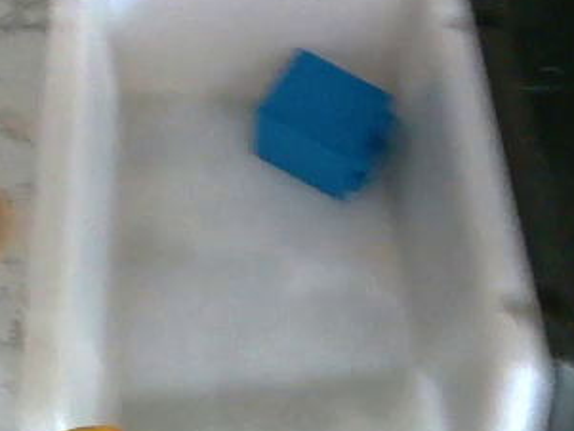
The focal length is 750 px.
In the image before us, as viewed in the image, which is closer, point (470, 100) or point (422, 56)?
point (470, 100)

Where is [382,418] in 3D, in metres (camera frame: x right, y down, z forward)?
(0.032, 0.067, 0.246)

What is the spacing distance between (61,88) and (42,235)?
42mm

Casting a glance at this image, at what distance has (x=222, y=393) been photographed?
0.809ft

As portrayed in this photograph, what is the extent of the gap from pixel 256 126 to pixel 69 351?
112 millimetres

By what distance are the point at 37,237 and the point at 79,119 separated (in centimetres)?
3.5

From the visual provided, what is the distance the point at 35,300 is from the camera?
0.585ft

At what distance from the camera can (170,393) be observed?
0.245 meters

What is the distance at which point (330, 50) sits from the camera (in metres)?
0.264

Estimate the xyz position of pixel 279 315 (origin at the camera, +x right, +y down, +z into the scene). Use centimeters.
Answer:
(-0.2, 3.4, 25.8)

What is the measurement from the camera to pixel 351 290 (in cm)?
26.3

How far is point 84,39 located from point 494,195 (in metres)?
0.121

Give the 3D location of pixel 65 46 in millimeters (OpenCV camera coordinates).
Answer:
(-60, -46, 206)

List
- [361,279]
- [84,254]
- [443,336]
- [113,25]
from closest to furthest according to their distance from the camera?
[84,254]
[443,336]
[113,25]
[361,279]

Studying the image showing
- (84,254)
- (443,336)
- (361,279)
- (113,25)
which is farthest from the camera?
(361,279)

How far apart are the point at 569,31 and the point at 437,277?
111 mm

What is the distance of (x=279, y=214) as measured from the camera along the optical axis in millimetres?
273

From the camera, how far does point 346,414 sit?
246mm

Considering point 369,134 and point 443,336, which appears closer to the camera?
point 443,336

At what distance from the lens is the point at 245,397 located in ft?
0.809

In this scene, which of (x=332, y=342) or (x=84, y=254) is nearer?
(x=84, y=254)

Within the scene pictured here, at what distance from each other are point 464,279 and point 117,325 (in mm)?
113

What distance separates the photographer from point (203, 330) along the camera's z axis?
10.02 inches
